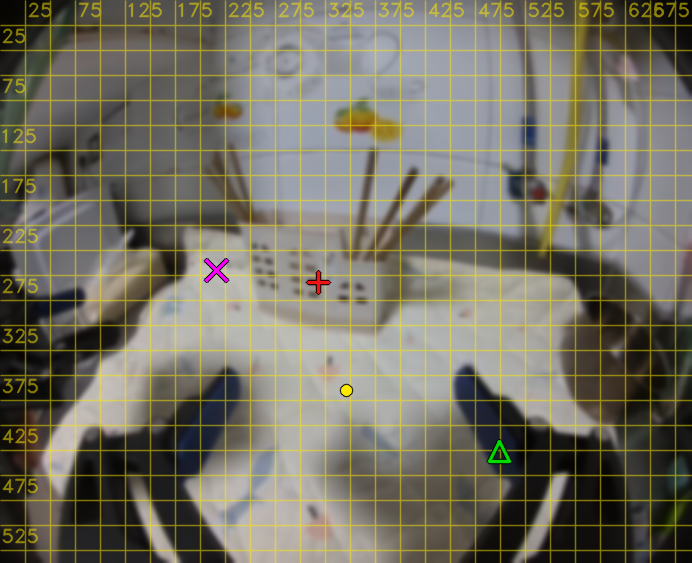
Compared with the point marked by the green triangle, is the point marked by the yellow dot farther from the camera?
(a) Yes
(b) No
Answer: (a) Yes
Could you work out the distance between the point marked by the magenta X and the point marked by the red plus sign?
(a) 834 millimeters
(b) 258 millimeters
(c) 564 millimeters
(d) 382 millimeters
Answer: (b) 258 millimeters
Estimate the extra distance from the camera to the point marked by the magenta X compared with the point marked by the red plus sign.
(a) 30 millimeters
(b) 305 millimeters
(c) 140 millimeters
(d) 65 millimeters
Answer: (c) 140 millimeters
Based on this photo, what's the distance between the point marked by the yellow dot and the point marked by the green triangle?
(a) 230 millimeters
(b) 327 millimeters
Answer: (a) 230 millimeters
